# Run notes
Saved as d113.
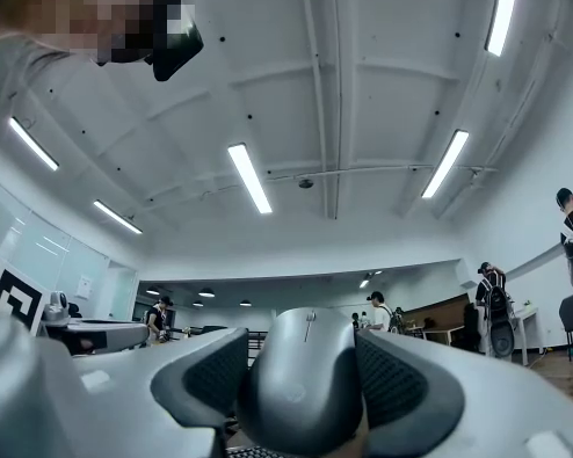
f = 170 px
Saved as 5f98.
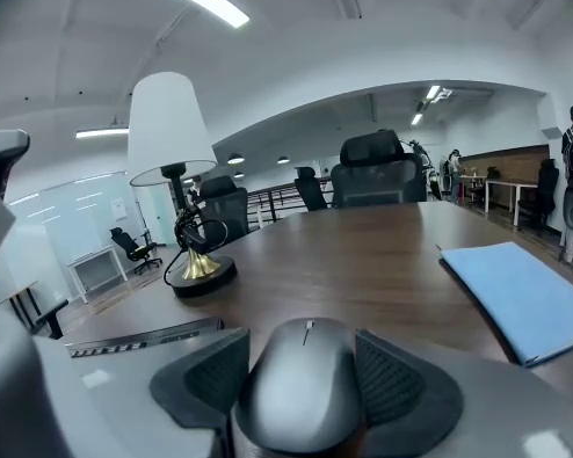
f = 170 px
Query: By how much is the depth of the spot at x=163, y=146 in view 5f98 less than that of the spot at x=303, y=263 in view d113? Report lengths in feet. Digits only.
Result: 11.1
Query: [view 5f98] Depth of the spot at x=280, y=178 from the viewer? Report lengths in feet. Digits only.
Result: 19.8
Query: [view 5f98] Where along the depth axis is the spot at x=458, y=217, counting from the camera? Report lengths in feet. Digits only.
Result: 1.3
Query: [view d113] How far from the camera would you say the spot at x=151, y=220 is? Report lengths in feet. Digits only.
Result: 14.9
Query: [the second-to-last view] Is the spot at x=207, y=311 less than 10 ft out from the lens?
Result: no
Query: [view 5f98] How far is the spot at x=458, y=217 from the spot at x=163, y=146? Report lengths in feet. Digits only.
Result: 2.4
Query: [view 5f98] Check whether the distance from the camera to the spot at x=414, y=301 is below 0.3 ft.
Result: no
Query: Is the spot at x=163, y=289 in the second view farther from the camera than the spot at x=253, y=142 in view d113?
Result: no
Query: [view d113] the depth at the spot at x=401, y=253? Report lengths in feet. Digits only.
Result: 10.7
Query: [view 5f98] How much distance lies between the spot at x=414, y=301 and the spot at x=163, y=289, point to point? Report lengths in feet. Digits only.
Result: 1.5
